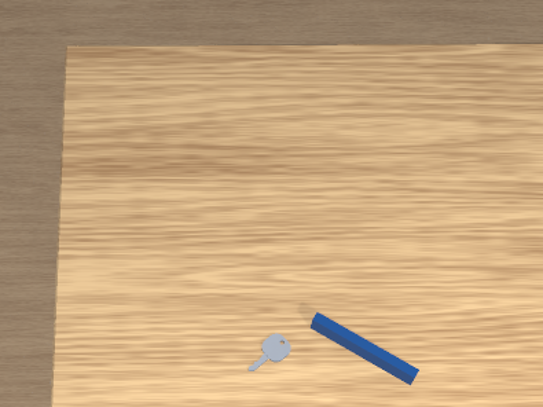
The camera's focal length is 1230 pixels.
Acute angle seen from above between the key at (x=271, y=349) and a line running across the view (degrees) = 42
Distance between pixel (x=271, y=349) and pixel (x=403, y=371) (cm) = 11.8
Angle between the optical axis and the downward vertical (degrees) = 25
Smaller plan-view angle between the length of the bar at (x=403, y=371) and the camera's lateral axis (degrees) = 30
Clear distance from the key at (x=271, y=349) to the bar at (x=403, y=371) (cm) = 2.5
